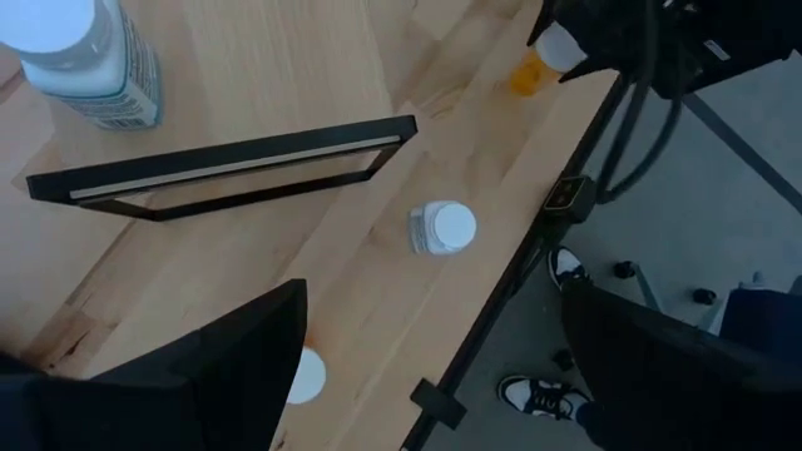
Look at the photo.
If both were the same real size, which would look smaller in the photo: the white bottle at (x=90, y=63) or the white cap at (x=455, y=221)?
the white cap
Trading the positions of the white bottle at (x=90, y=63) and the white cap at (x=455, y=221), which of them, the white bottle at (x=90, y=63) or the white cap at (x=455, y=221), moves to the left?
the white cap
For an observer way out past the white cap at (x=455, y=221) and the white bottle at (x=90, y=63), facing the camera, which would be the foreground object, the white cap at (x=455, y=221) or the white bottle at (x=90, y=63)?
the white cap
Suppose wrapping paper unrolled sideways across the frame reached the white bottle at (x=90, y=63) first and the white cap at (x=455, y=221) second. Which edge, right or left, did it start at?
left
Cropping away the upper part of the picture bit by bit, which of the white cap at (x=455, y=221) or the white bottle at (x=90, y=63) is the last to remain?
the white cap
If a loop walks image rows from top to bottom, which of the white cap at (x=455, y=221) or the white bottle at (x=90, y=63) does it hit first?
the white bottle
